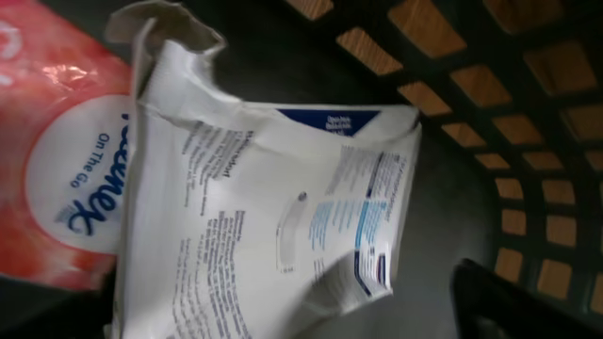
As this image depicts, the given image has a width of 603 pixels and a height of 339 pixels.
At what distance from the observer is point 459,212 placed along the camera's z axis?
20.0 cm

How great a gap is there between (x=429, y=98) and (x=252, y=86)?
0.254 feet

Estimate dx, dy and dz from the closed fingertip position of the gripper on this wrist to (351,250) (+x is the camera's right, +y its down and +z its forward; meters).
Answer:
(0.023, 0.003, 0.044)

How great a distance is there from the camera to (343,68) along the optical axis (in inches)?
5.23

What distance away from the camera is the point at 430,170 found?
18.2 centimetres

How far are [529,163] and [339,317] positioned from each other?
0.127m

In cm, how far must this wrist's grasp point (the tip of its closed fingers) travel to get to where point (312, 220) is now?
3.7

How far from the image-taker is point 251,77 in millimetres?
119

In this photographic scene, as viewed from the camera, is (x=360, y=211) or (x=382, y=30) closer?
(x=382, y=30)

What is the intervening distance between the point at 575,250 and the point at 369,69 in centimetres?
16.0

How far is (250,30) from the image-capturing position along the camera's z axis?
0.115 m

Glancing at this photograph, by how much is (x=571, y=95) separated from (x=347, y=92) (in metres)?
0.083

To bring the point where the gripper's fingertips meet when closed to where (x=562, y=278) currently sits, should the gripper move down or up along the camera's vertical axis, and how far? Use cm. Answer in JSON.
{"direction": "down", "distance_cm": 2.9}

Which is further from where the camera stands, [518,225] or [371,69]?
[518,225]

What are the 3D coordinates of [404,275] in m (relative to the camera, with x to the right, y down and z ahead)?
(0.059, 0.060, 0.175)

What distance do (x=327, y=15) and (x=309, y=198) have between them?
0.228 ft

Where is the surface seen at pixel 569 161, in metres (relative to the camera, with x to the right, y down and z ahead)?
(0.127, -0.004, 0.144)

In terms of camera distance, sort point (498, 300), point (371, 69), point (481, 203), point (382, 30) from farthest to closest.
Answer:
point (481, 203)
point (371, 69)
point (382, 30)
point (498, 300)

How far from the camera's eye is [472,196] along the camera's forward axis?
20.1cm

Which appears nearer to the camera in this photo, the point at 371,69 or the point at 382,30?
the point at 382,30

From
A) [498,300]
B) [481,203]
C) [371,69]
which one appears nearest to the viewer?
[498,300]

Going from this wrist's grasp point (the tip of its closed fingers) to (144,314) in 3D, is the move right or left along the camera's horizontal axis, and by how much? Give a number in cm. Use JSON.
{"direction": "left", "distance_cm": 4.6}

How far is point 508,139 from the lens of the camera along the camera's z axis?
147 millimetres

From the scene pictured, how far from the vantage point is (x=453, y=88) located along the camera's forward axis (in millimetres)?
124

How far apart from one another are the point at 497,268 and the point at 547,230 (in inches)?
1.53

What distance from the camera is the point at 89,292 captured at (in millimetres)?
71

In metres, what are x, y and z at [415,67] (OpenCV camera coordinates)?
(0.044, -0.040, 0.119)
